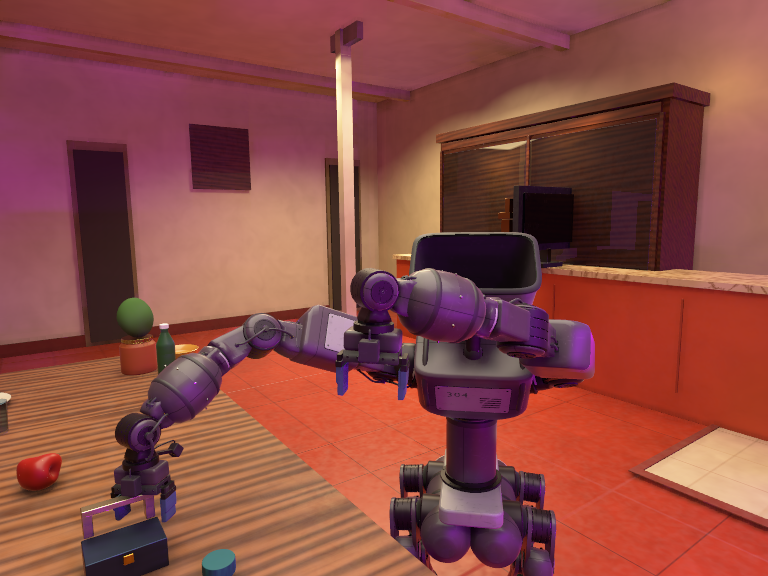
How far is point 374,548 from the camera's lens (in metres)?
1.035

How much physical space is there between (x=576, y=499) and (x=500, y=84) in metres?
4.753

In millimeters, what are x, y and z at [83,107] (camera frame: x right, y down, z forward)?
(-3380, -2030, 5624)

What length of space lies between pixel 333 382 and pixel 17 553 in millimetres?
3454

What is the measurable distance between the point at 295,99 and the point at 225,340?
6.560 m

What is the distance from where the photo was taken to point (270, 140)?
691.2cm

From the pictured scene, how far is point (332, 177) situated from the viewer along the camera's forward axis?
24.433 ft

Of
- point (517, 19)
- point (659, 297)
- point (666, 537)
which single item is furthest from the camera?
point (517, 19)

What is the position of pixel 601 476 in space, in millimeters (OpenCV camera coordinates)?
(1213, 1051, 2788)

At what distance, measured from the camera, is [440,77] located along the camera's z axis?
6.481 metres

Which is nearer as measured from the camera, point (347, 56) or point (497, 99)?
point (347, 56)

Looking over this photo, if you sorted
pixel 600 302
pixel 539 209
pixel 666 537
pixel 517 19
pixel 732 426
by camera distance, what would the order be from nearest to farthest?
pixel 666 537 → pixel 732 426 → pixel 600 302 → pixel 539 209 → pixel 517 19

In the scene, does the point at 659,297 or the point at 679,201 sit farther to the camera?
the point at 679,201

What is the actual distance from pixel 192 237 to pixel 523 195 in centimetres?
429.3

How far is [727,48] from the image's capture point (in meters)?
3.944

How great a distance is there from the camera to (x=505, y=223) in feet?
14.232

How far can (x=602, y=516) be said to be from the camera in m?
2.416

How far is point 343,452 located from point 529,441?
120.0 cm

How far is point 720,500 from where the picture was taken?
2.507m

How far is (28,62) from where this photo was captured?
17.390 feet

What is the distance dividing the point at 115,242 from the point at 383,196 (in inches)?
151.70

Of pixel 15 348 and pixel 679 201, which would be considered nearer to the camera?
pixel 679 201

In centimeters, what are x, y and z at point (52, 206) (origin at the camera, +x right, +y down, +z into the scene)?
(-368.2, -90.5, 555.3)
